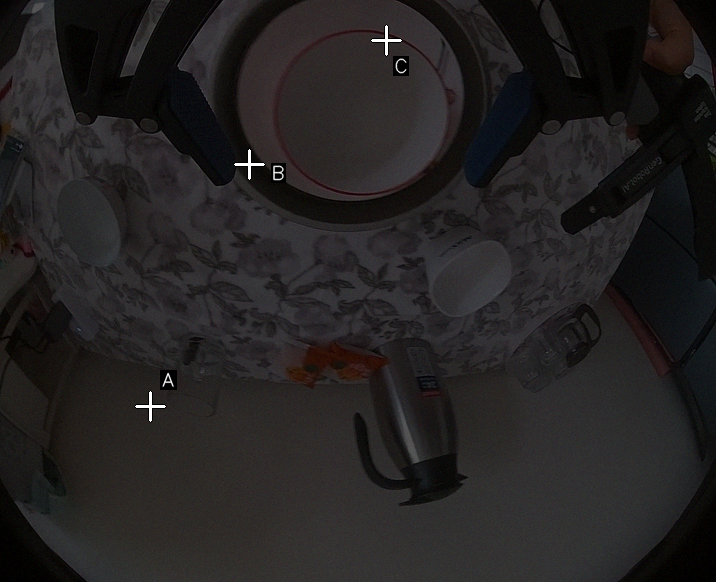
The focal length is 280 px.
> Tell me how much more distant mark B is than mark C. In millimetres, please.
71
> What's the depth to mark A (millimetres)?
391
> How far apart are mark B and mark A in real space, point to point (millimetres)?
526
